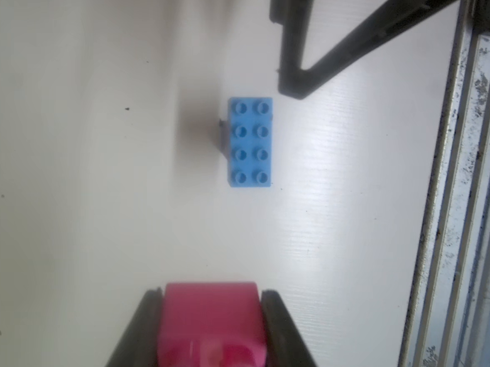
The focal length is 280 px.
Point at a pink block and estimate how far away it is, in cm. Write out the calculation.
Position in the image: (211, 336)
Endpoints: (158, 340), (265, 340)
Apparent size = 265 - 158 = 107 px
True size ≈ 2.9 cm
Distance from the camera = focal length × true size / apparent size = 280 × 2.9 / 107 = 7.6 cm
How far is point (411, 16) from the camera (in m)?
0.113
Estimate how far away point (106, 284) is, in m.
0.286
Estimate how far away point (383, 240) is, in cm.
30.0
